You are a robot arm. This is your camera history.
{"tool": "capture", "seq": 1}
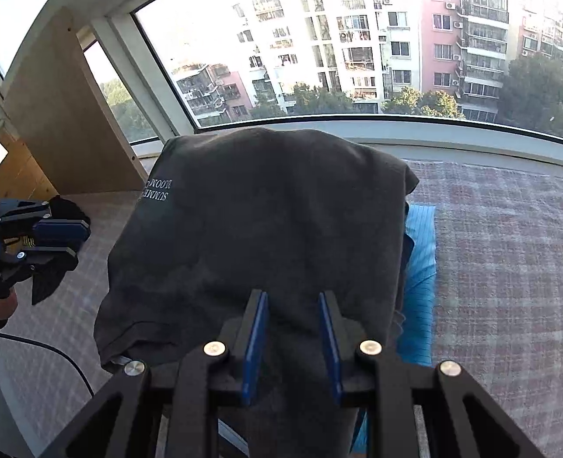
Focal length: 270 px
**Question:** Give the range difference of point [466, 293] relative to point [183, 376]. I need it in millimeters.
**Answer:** 145 mm

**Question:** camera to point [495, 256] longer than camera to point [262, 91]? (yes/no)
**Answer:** no

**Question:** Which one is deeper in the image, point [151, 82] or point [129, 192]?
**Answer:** point [129, 192]

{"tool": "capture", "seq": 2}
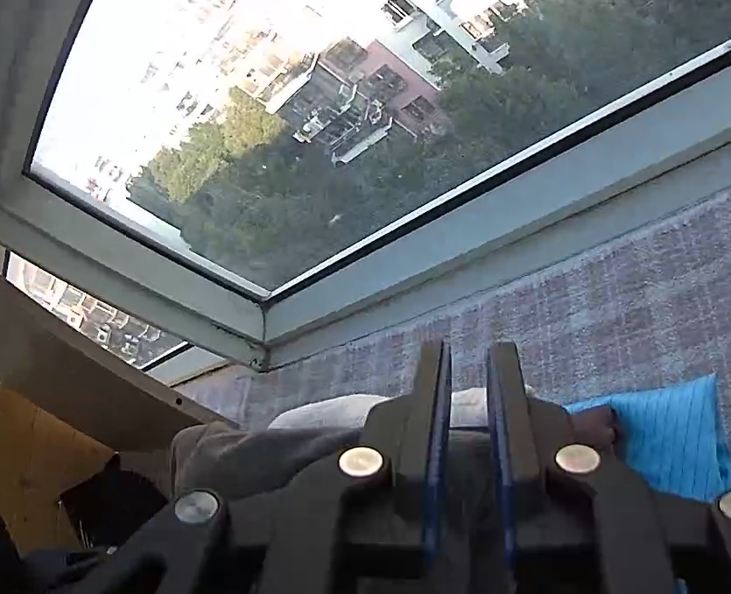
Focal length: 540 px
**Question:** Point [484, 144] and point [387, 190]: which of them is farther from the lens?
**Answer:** point [387, 190]

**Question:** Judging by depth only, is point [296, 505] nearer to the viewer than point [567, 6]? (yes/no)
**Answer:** yes

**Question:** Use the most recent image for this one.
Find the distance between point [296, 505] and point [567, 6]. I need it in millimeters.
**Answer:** 293 mm

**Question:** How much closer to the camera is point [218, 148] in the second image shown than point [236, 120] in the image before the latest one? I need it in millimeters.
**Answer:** 77 mm

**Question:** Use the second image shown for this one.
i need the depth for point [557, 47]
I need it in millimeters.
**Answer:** 281 mm

